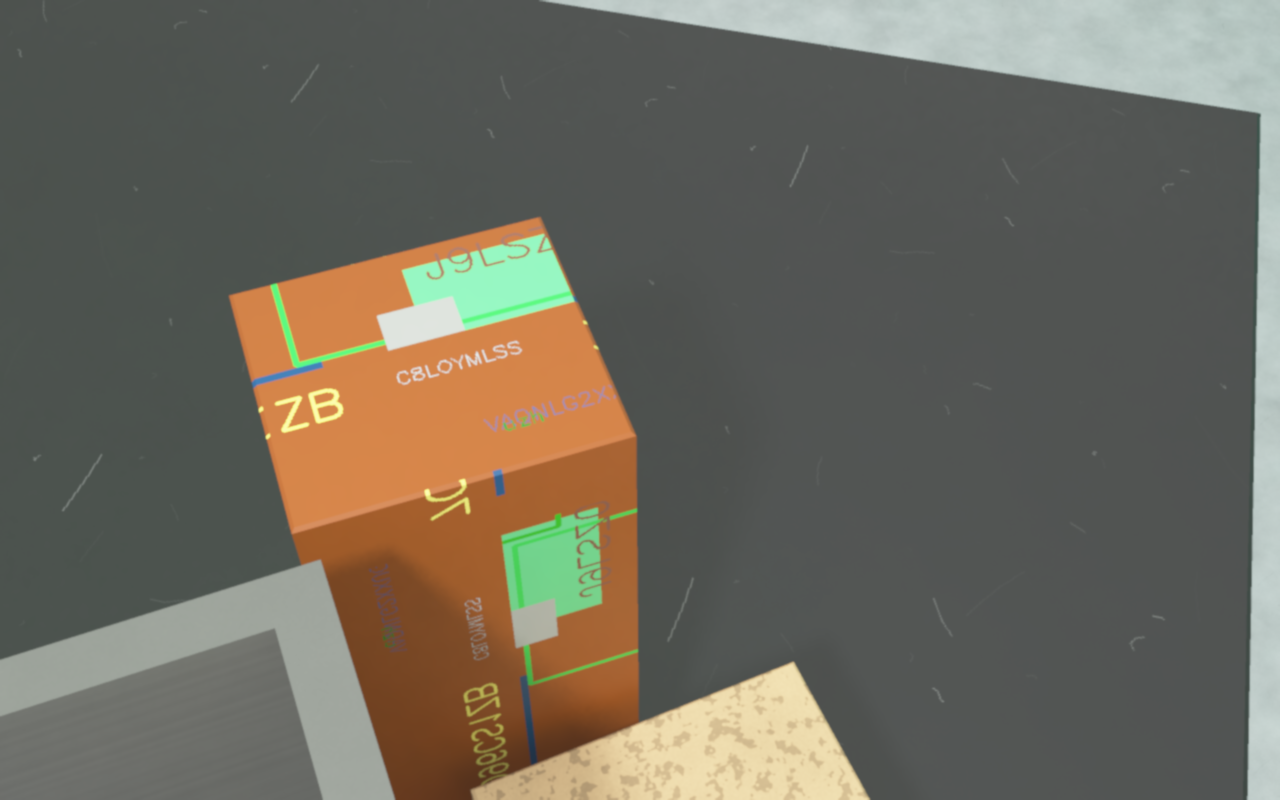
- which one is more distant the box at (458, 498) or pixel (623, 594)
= pixel (623, 594)
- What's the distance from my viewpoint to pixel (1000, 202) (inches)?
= 25.8
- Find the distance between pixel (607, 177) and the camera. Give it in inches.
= 26.2
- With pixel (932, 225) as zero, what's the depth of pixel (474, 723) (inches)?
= -9.5
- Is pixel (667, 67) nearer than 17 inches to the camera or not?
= no
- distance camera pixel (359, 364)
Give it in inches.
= 13.6
